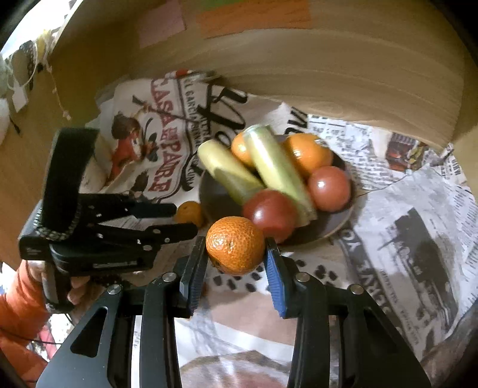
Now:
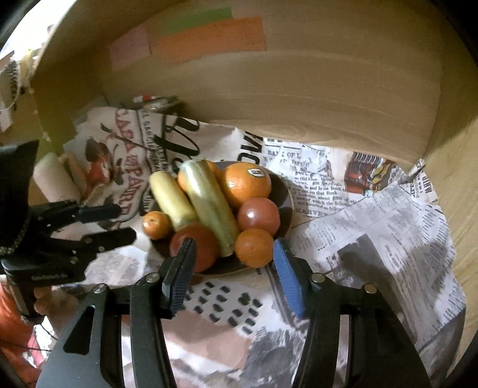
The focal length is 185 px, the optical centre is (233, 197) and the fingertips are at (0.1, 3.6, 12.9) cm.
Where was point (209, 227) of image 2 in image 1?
[283, 196]
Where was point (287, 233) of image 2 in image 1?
[353, 203]
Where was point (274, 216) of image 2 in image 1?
[345, 185]
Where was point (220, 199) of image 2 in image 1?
[291, 166]
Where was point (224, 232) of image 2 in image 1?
[301, 200]
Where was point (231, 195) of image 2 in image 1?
[299, 163]
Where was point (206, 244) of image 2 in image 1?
[283, 213]
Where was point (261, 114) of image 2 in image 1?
[306, 90]
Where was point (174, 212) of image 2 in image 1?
[235, 182]
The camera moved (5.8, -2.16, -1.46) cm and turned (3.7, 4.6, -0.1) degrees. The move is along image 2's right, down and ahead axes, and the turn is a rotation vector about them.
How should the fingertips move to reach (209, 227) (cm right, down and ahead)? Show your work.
Same point in image 1: (283, 196)
Lens distortion: small
Without the rotation = (283, 196) rotated by (-3.7, -4.6, 0.1) degrees = (267, 208)
Parallax in x = 267 − 209 = 58 px
Pixels from centre = 267 − 233 = 34 px
Depth = (focal length × move right − pixels from centre × move ahead) ÷ parallax = (185 × 5.8 − 34 × (-1.46)) ÷ 58 = (1073 − (-49.64)) ÷ 58 = 1122.64 ÷ 58 = 19.4 cm
Right of the camera = (x − centre x) × depth ÷ focal length = (209 − 233) × 19.4 ÷ 185 = -2.5 cm
Down from the camera = (y − centre y) × depth ÷ focal length = (227 − 197) × 19.4 ÷ 185 = 3.1 cm
From the fingertips = (right, down, depth) − fingertips = (-2.5, 3.1, 19.4) − (0.1, 3.6, 12.9) = (-2.6, -0.5, 6.5) cm
Between the fingers? no
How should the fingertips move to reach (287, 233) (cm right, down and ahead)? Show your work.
Same point in image 1: (353, 203)
Lens distortion: too large to triangulate
Estimated depth ≈ 19.5 cm
Right of the camera ≈ 5.9 cm
Down from the camera ≈ 3.9 cm
From the fingertips = (right, down, depth) − fingertips = (5.9, 3.9, 19.5) − (0.1, 3.6, 12.9) = (5.8, 0.3, 6.6) cm
Between the fingers? no
